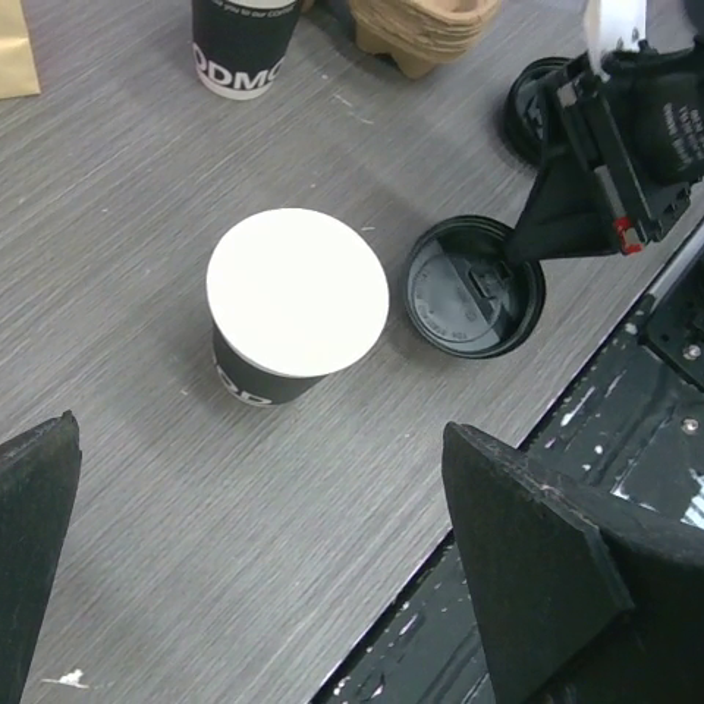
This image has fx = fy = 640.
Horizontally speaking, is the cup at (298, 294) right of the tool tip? yes
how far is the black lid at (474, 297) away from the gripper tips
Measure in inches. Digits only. 11.5
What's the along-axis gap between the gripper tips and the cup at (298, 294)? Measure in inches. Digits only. 5.3
